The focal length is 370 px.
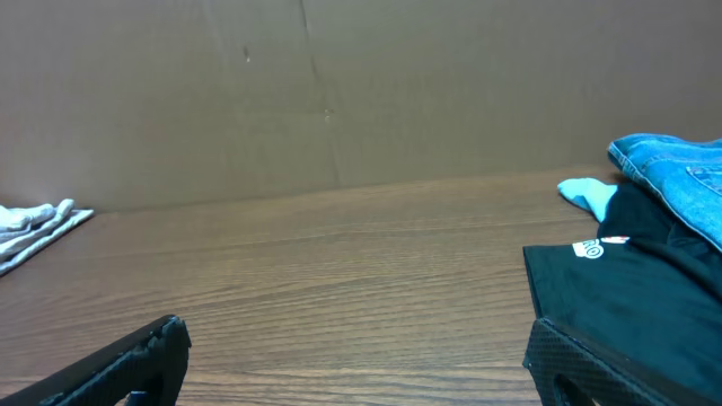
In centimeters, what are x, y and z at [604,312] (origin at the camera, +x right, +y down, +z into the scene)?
(20.8, 9.4, 30.6)

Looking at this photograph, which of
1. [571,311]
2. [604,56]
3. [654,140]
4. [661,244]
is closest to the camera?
[571,311]

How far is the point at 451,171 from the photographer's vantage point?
615 mm

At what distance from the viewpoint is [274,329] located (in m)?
0.36

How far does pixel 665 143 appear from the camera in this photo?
0.43 meters

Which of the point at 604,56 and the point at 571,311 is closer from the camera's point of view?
the point at 571,311

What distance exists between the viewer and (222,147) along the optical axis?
63.3 cm

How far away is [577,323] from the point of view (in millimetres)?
303

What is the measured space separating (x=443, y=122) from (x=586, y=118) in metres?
0.21

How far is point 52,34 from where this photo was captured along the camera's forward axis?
569 millimetres

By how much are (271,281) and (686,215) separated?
1.428 ft

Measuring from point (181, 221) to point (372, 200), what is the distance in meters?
0.33

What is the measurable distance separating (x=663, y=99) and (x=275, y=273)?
60.5cm

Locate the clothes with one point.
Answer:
[34, 231]

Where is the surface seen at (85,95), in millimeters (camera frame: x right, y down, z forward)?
(-461, -180, 612)

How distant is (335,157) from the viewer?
622 millimetres

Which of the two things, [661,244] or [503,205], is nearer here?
[661,244]

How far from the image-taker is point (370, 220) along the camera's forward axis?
527mm
